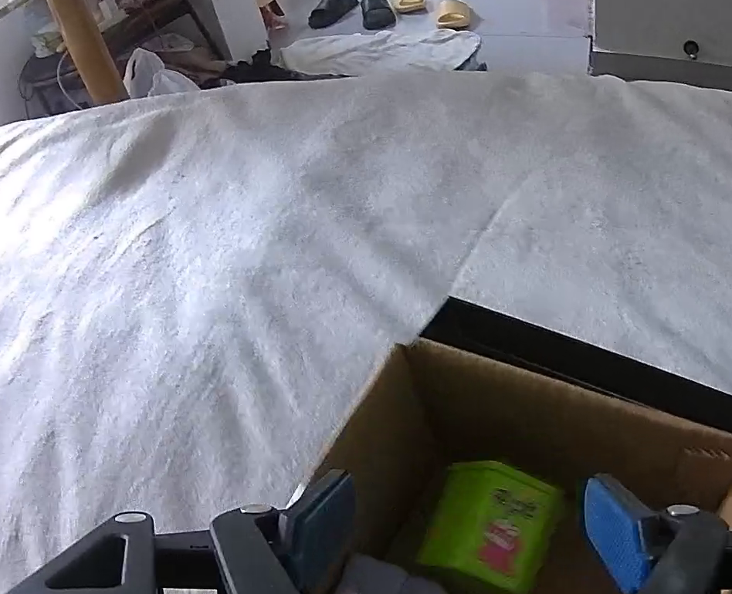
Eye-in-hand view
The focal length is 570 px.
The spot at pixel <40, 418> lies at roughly 0.40 m from the camera.
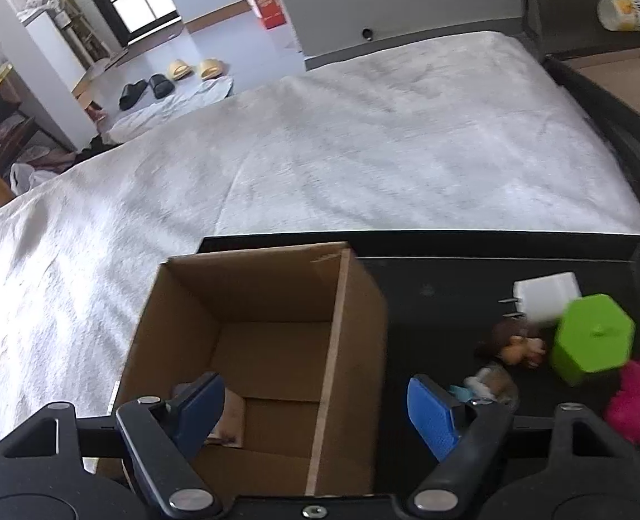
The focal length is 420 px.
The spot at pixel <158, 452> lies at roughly 0.07 m from the camera.
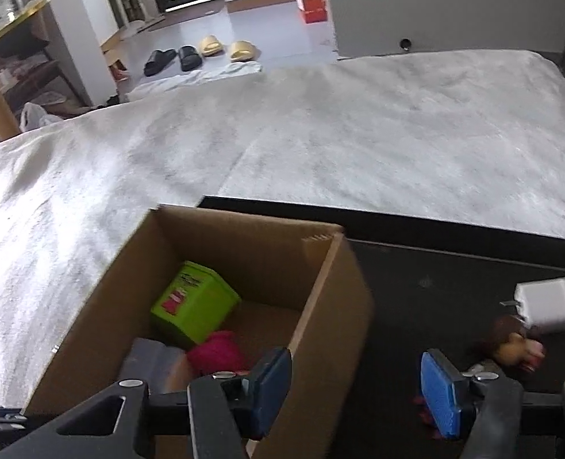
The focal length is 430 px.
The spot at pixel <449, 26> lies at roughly 1.38 m from the camera.
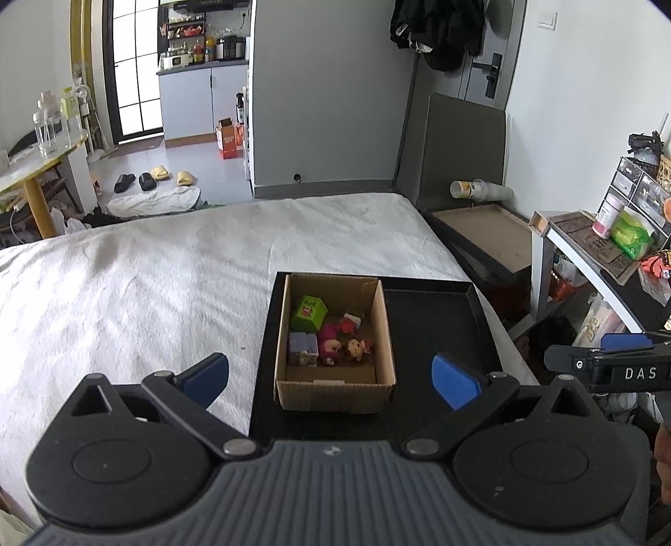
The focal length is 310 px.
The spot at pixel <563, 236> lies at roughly 0.46 m from the camera.
